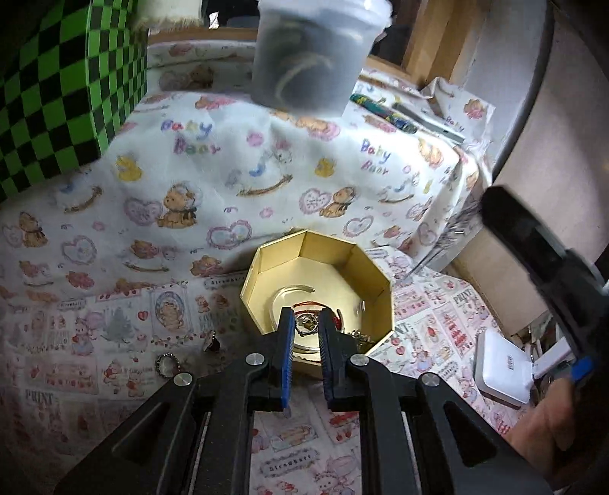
Q1. dist the gold octagonal tin box at <267, 263> to pixel <383, 77>, in centimetres? Number only.
A1. 25.9

Q2. dist pixel <209, 340> to pixel <252, 126>, in centimetres? Number only.
A2. 15.8

Q3. dist pixel <383, 209> to pixel <432, 275>, in centimetres? Number only.
A3. 14.9

Q4. dist pixel <277, 226> to pixel <256, 296>, in centimetres? Number only.
A4. 6.4

Q5. How far into the scene is the gold octagonal tin box at <267, 263>, counting from the camera, in centimetres? Number only.
A5. 21.1

Q6. whats closer to the camera pixel <277, 226> or pixel <432, 275>
A6. pixel <277, 226>

